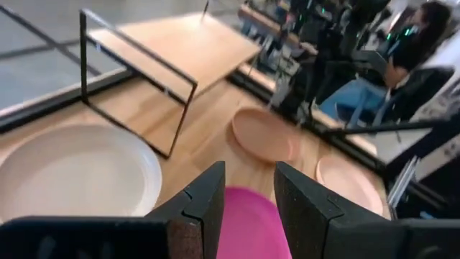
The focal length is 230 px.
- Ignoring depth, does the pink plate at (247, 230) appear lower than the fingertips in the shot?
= yes
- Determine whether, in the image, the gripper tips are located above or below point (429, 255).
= above
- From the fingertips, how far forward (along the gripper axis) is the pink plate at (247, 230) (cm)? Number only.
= 21.9
